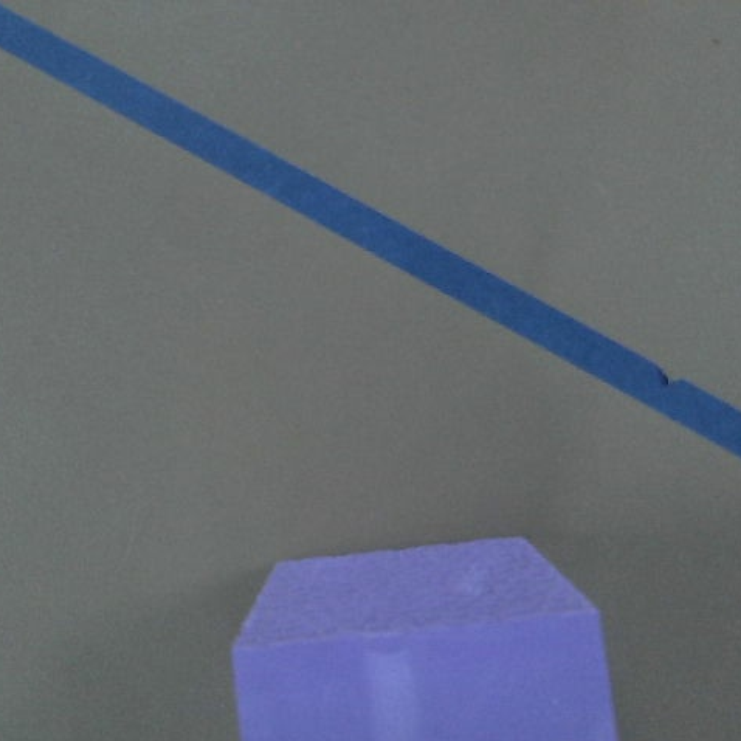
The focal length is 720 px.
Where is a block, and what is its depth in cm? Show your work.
Pixel: (434, 644)
Opposite edges: (236, 641), (602, 641)
Size in the image = 602 − 236 = 366 px
Physical size ≈ 6.0 cm
Depth = focal length × physical size ÷ size in the image = 720 × 6.0 ÷ 366 = 11.8 cm
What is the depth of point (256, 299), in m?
0.18
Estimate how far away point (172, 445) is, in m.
0.18
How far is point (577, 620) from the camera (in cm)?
11.5
